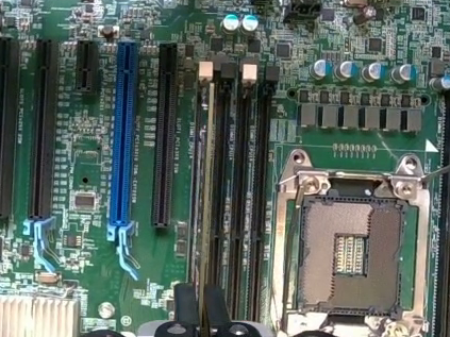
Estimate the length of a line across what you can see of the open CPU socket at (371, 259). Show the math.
Physical size ~ 7.7 cm
Edge pixels: (274, 255), (426, 262)
Size in pixels = sqrt((426 - 274)**2 + (262 - 255)**2) = 152 px
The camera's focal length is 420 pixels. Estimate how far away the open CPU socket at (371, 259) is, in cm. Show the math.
Depth = focal length * physical size / size in pixels = 420 * 7.7 / 152 = 21.3 cm
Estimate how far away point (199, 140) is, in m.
0.213
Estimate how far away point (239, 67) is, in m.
0.211
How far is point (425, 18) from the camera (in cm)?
21.1
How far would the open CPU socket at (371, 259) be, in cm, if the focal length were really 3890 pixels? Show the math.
Depth = focal length * physical size / size in pixels = 3890 * 7.7 / 152 = 197.1 cm
